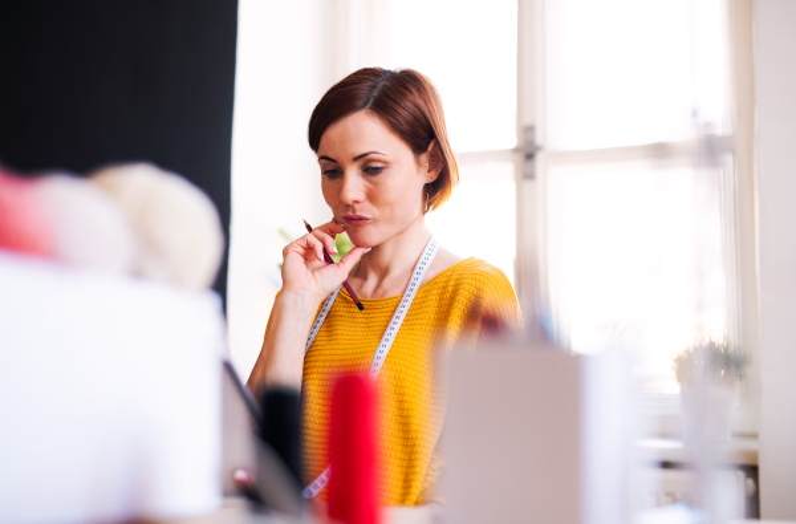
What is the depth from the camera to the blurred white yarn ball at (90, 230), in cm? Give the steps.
Opposite edges: (35, 180), (129, 272)
Real span parallel to the image plane: about 21.9 cm
Span in the image = sqrt((129 - 35)^2 + (272 - 180)^2) = 132 px
Focal length: about 620 px
Depth = focal length * real span / span in the image = 620 * 21.9 / 132 = 102.9 cm
